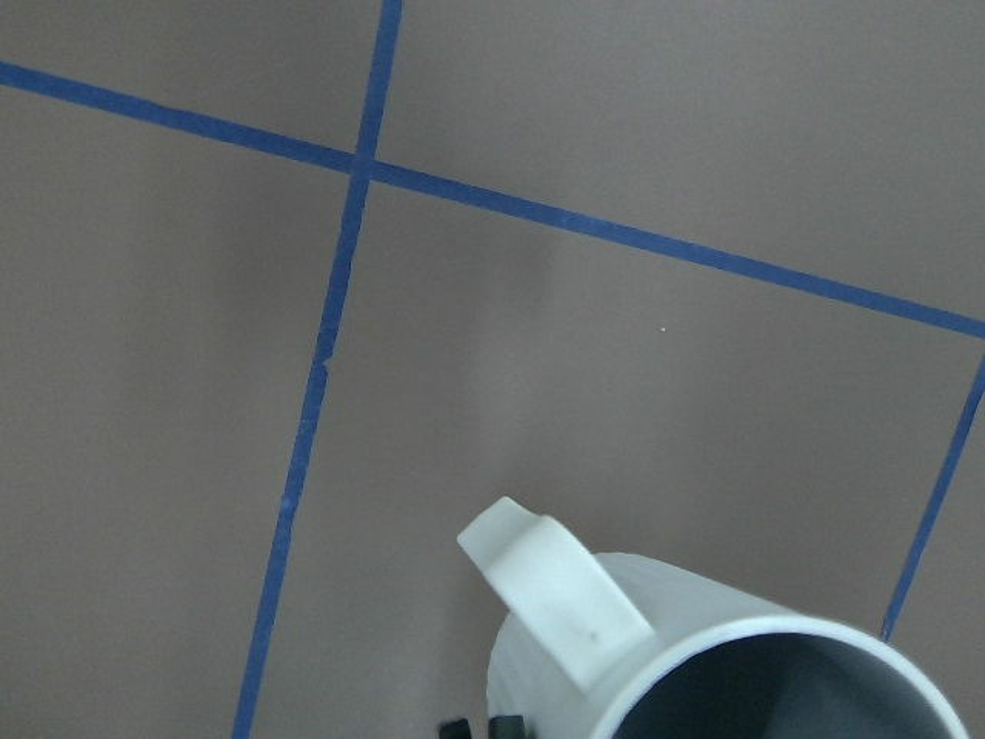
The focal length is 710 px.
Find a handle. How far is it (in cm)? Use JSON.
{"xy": [539, 568], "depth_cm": 16.2}
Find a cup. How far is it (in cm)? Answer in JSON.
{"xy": [621, 645], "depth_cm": 15.9}
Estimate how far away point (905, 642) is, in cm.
47.7
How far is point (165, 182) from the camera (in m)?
0.348
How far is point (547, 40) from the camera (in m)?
0.360
